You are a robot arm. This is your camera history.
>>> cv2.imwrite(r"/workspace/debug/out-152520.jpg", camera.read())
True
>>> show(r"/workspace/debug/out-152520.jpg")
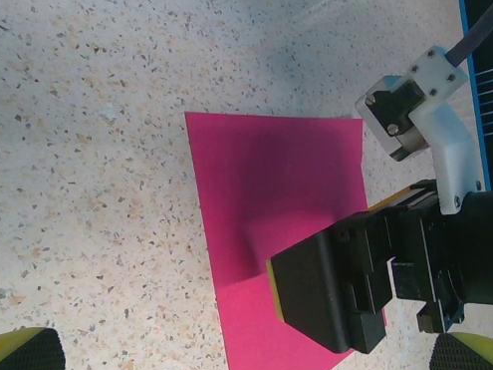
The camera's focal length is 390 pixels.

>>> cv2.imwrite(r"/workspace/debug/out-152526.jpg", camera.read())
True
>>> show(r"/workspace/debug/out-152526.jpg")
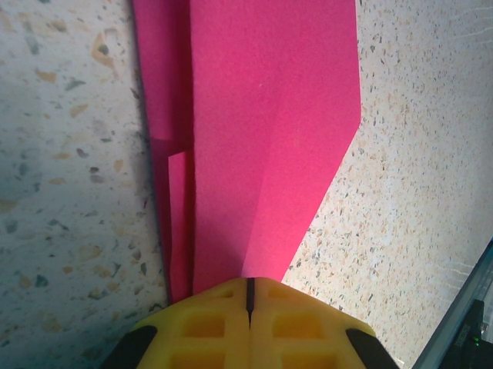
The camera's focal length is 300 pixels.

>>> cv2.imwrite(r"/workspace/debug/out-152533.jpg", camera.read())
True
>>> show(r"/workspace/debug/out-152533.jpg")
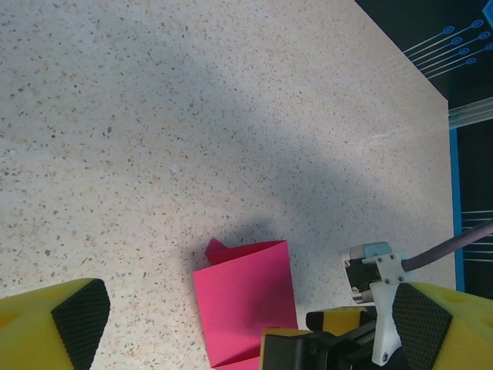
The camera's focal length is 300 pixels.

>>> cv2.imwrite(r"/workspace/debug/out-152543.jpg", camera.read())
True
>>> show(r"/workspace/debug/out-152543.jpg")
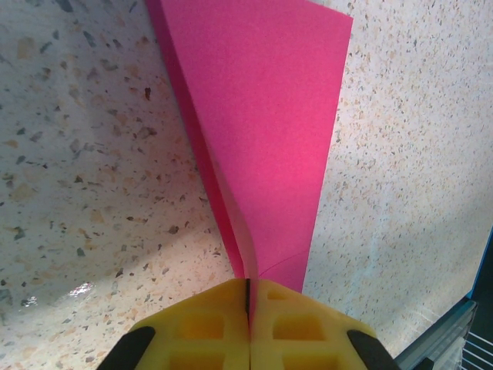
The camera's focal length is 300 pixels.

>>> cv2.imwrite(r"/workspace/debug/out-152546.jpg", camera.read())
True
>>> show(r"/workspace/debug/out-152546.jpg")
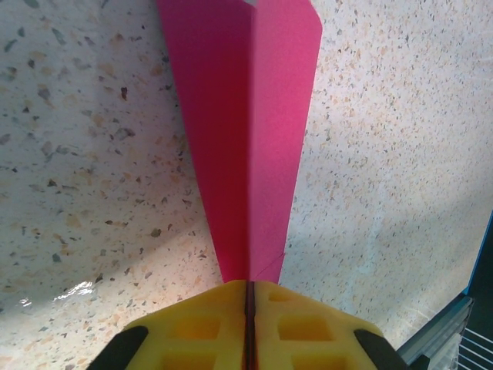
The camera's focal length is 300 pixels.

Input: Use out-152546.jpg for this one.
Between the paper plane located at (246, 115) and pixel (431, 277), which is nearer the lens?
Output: the paper plane located at (246, 115)
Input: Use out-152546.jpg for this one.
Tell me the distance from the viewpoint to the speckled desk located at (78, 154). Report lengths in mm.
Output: 85 mm
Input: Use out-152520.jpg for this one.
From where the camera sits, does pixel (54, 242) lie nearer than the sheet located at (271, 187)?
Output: yep
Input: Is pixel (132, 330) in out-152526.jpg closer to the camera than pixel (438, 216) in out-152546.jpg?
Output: yep
